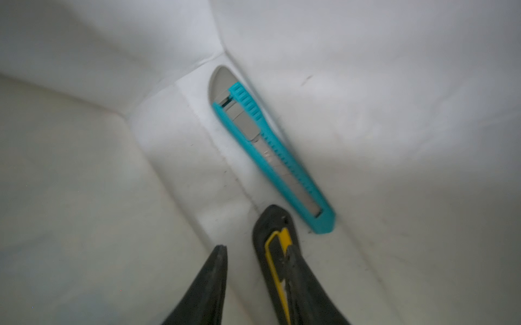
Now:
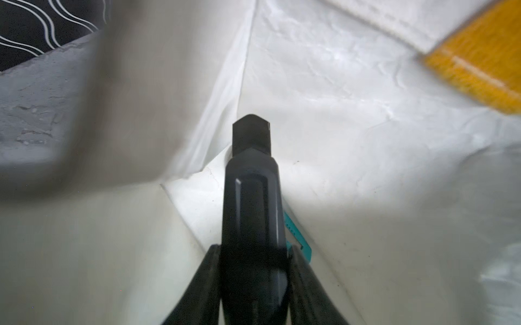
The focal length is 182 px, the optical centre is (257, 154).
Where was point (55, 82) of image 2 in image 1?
out of view
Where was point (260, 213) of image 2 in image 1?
moved
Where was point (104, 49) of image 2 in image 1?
out of view
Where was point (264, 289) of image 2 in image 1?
moved
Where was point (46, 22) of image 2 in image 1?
out of view
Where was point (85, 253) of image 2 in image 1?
out of view
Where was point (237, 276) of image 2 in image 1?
moved
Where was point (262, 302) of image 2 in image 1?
moved
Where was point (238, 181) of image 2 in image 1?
moved
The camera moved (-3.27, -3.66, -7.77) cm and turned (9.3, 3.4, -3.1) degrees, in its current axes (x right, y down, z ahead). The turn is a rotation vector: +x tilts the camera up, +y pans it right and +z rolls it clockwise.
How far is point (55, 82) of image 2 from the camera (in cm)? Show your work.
Same point in image 1: out of view, so can't triangulate
Depth ~ 24.8 cm
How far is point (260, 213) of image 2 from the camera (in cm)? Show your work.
Same point in image 1: it moved, so can't triangulate
Depth ~ 8.8 cm
